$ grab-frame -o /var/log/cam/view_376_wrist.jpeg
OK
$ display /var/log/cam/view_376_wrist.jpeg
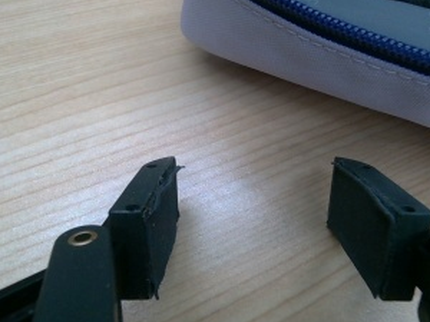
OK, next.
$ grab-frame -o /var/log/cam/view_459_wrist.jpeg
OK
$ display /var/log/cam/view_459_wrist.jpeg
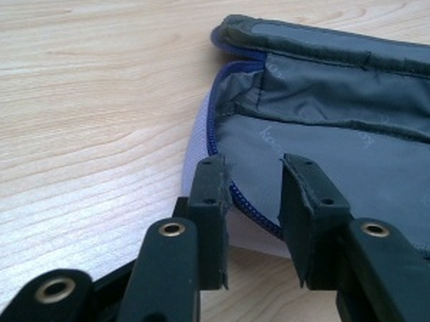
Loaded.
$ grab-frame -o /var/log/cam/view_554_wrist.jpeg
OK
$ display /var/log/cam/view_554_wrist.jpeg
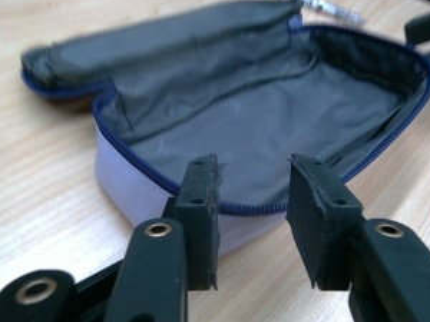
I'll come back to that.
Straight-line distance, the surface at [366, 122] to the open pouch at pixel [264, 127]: 74 mm.
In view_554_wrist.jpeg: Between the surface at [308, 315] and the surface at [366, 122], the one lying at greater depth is the surface at [366, 122].
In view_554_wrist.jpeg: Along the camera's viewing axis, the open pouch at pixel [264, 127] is 216 mm out.
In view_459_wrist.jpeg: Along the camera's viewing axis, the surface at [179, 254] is 63 mm out.
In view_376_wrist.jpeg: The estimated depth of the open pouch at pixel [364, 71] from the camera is 88 mm.
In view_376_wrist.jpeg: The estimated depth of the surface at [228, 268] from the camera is 102 mm.
